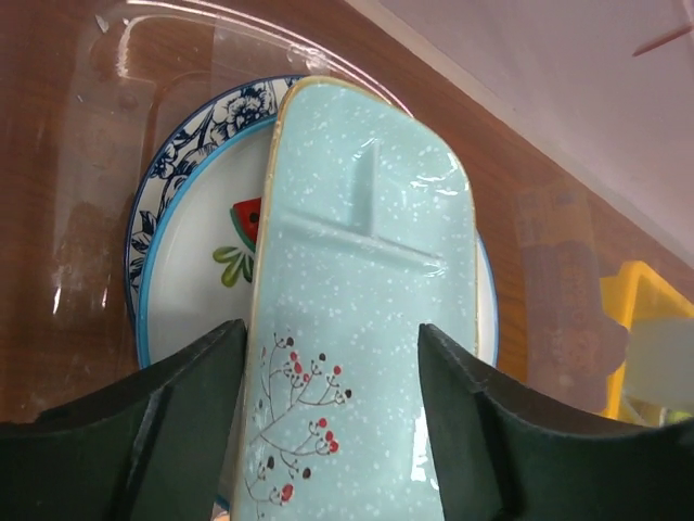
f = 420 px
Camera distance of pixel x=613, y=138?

approximately 15.7 in

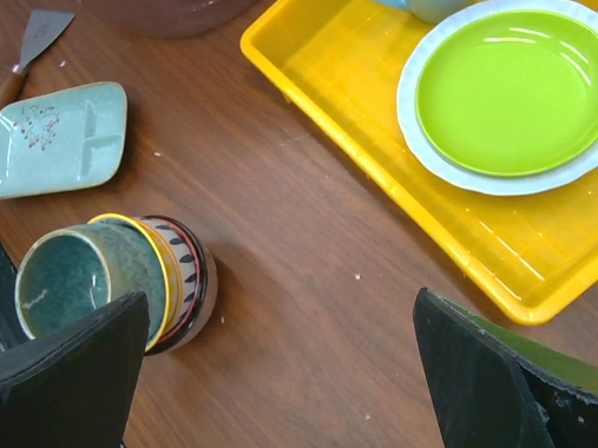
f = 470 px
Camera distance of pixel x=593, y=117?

approximately 14.3 in

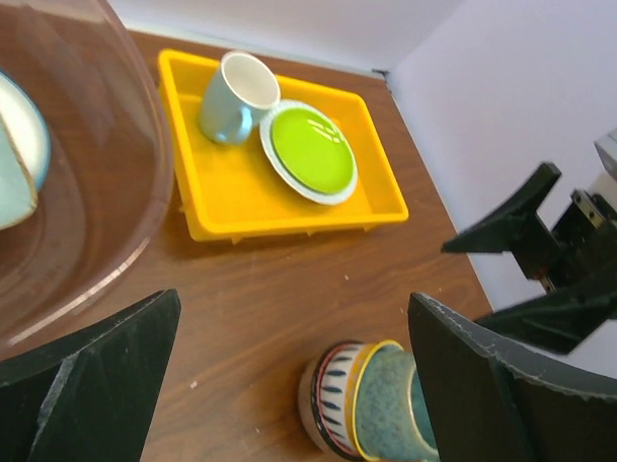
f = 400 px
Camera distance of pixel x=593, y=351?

approximately 29.4 in

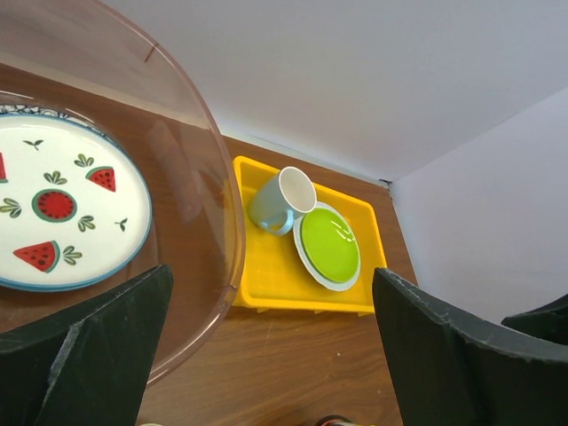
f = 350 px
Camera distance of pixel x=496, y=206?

approximately 33.7 in

